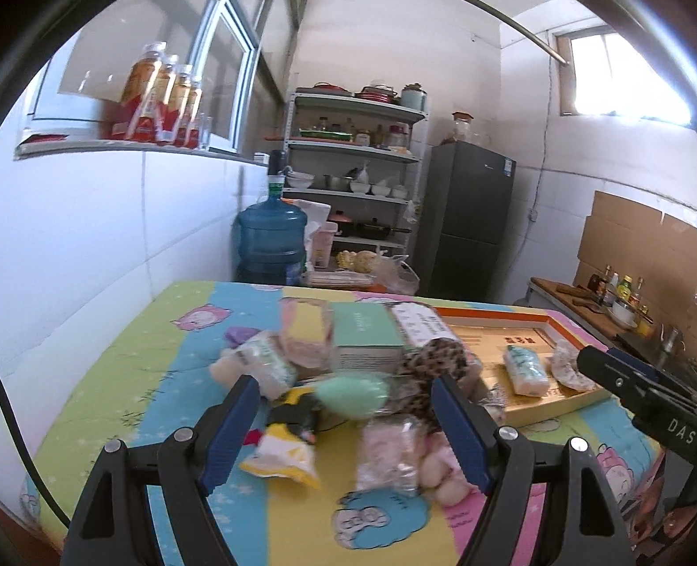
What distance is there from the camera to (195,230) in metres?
0.581

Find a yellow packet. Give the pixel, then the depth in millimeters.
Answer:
(283, 454), 158 millimeters

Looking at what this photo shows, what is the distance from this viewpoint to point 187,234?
53.7 centimetres

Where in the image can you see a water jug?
(272, 237)

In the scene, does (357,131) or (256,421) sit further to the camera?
(357,131)

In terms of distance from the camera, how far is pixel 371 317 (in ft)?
0.934

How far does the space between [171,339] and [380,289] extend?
0.870 metres

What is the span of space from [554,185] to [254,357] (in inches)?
86.78

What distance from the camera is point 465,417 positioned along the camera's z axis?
0.077 metres

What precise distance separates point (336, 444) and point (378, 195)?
76.00 inches

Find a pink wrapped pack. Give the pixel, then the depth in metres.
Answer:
[390, 452], 0.166 metres

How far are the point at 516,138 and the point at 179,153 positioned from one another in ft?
8.400

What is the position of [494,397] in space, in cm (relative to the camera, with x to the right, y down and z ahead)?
(13.9, 10.6, 21.3)

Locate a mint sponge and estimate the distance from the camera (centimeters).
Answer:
(353, 392), 20.2 centimeters

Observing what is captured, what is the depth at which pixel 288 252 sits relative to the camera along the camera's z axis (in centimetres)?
99.5

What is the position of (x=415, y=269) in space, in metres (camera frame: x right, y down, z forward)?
(0.577, -0.122, 2.291)

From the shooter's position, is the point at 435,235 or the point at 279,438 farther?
the point at 435,235

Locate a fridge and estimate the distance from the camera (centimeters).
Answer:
(471, 222), 185.4 centimeters

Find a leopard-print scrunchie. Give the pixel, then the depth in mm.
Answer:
(431, 361), 214 mm

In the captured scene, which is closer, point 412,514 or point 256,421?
point 412,514

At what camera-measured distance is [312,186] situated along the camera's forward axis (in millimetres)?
1975

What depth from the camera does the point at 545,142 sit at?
4.962 feet

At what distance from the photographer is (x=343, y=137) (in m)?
1.778
